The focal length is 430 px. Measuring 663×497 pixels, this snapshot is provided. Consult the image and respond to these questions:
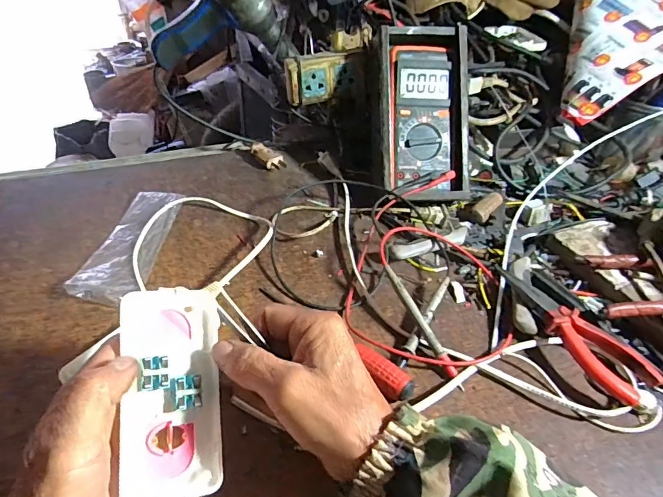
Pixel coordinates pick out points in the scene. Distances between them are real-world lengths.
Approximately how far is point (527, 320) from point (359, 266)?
6.59 inches

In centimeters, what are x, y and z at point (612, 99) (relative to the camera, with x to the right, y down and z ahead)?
(35.7, -19.0, 57.9)

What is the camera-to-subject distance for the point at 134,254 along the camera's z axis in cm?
44.9

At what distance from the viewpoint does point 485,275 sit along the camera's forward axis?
47.1 cm

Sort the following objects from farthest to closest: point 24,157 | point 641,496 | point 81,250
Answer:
1. point 24,157
2. point 81,250
3. point 641,496

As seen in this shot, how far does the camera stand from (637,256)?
17.65 inches

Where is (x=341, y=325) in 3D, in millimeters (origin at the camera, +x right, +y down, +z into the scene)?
(6, 49, 276)

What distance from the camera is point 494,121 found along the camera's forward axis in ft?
1.964

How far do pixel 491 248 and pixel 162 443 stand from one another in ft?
1.293

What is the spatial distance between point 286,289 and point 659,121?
565mm

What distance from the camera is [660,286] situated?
1.446 feet

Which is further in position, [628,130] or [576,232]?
[628,130]

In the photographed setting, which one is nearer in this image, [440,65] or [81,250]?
[81,250]

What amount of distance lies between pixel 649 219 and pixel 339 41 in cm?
41.6

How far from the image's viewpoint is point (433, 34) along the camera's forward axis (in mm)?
535

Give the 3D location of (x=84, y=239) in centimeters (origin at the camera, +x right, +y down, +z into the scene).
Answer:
(-27.7, -1.0, 46.7)

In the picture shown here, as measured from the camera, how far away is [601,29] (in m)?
0.630

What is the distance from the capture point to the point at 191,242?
1.569ft

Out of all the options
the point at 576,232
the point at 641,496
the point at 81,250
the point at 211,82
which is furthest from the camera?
the point at 211,82

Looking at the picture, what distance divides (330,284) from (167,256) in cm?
17.9

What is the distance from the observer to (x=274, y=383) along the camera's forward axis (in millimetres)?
243

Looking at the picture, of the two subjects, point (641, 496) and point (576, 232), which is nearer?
point (641, 496)

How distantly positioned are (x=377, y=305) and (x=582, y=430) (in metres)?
0.189
